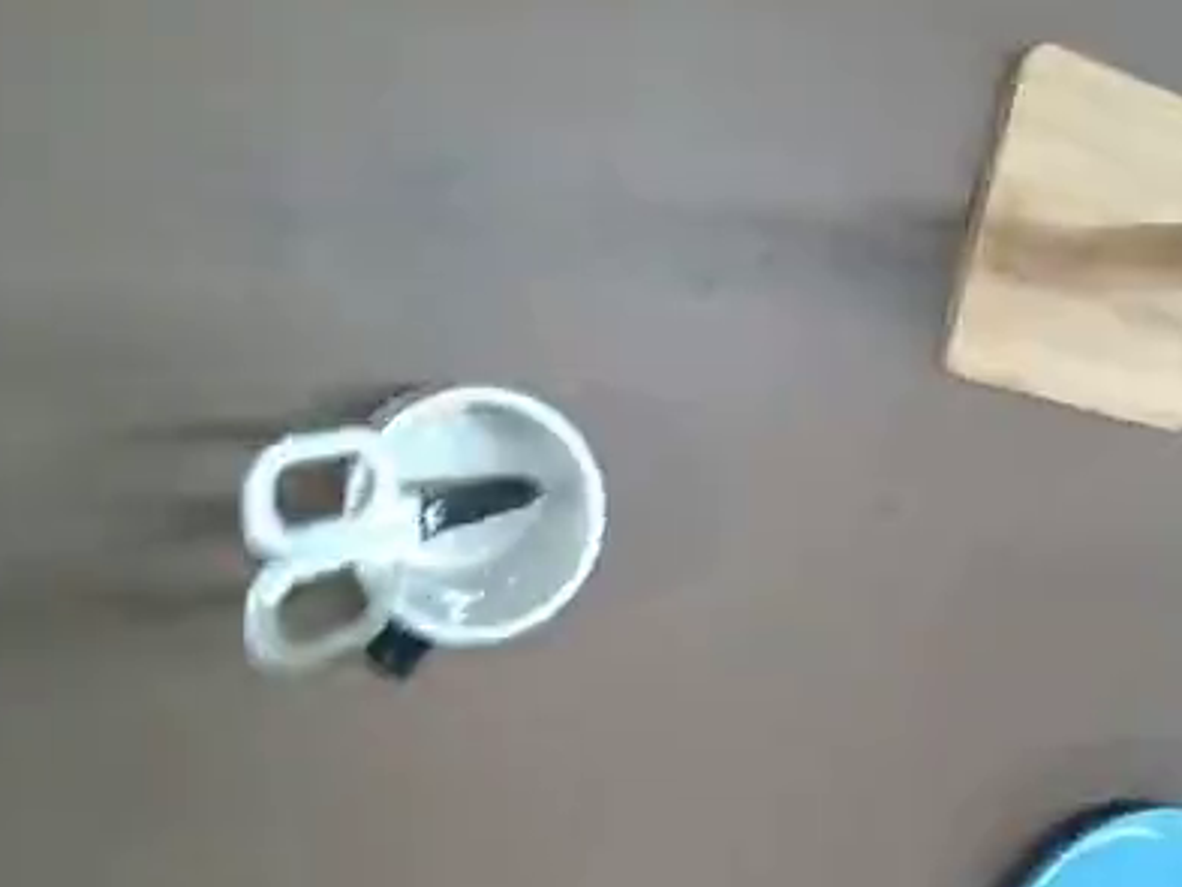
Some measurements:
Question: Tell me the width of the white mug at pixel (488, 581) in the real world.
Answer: Somewhere near 93 mm.

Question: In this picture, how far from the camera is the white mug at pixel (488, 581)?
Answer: Roughly 486 mm.

